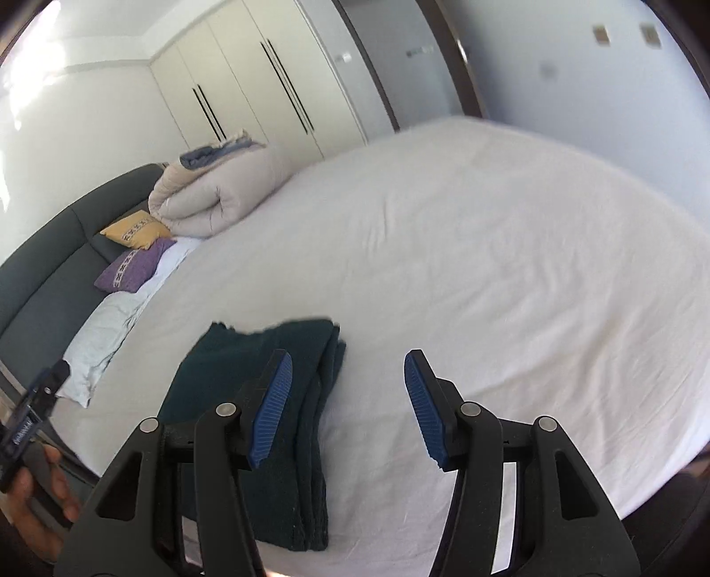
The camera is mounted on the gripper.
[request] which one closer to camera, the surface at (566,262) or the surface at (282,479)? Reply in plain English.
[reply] The surface at (282,479), by the look of it.
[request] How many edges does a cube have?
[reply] Twelve edges
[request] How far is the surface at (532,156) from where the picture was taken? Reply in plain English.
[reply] Roughly 51.8 centimetres.
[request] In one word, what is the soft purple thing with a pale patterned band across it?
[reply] Cushion
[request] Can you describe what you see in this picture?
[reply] My open gripper is over a bed with a white sheet, where a folded dark green cloth lies near cushions and a rolled-up quilt, with tall cream cupboards behind.
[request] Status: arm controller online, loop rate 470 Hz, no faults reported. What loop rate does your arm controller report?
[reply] 470 Hz
